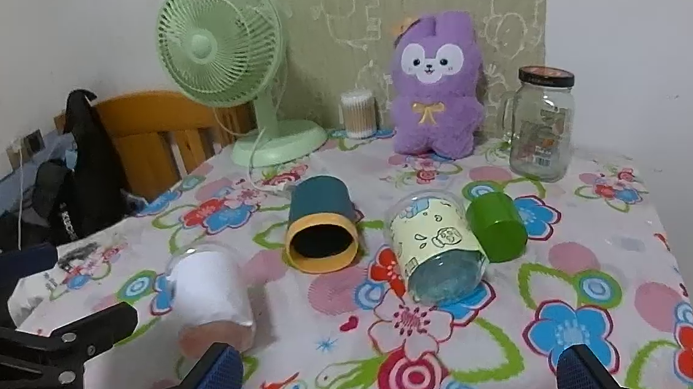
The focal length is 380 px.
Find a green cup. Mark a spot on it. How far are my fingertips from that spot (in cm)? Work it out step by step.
Where the fingertips would meet: pixel (402, 343), depth ≈ 12.9 cm
Green cup: pixel (492, 215), depth ≈ 33.0 cm
Ahead = object depth − fingertip depth = 33.0 − 12.9 = 20.1 cm
Right of the fingertips ≈ 8.1 cm
Down from the fingertips ≈ -5.8 cm
Distance = √(ahead² + right² + down²) = √(20.1² + 8.1² + (-5.8)²) = 22.4 cm
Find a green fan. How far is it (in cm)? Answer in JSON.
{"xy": [219, 29], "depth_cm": 40.5}
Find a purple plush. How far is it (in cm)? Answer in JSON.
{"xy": [437, 59], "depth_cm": 48.8}
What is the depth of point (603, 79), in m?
0.489
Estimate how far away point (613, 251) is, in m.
0.346
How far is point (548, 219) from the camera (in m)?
0.400
